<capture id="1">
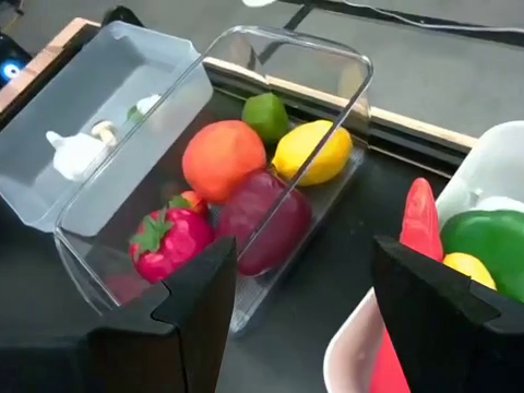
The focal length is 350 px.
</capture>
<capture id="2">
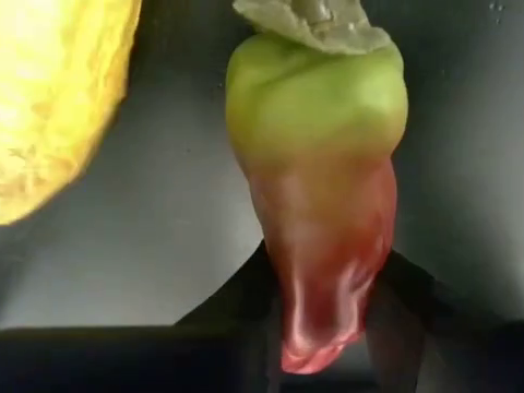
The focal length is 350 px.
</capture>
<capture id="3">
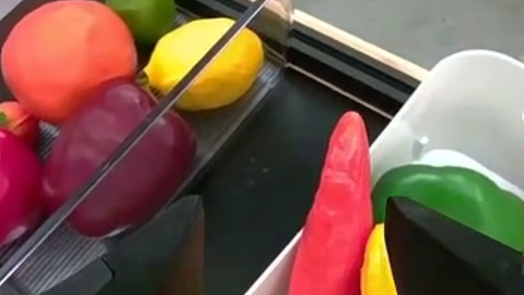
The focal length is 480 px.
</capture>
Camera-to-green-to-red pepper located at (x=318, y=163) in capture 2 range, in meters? 0.06 m.
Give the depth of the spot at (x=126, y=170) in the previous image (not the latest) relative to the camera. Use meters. I'd estimate 0.11 m.
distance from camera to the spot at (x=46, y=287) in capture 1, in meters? Depth: 0.40 m.
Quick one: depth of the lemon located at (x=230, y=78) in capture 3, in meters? It's roughly 0.28 m from the lens.
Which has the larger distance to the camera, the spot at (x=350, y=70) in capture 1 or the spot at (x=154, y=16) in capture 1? The more distant is the spot at (x=154, y=16) in capture 1.
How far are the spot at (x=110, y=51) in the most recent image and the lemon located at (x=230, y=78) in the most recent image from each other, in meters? Looks like 0.07 m.
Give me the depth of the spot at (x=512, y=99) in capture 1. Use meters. Somewhere near 1.20 m.
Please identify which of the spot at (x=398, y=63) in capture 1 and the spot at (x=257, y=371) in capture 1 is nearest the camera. The nearer one is the spot at (x=257, y=371) in capture 1.
